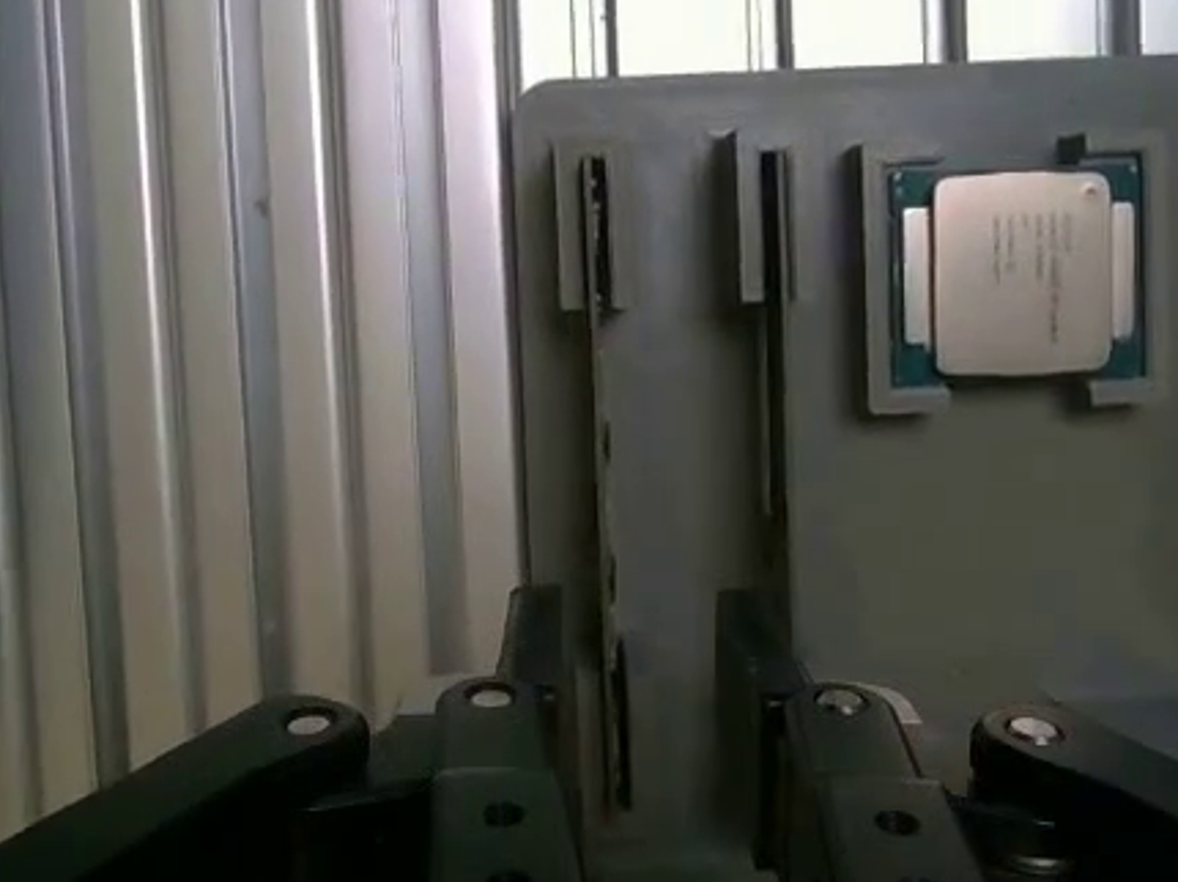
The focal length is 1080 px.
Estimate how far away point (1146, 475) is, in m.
0.239
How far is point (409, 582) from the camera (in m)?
0.249
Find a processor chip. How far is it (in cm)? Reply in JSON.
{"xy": [1023, 280], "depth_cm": 22.4}
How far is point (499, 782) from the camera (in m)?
0.091
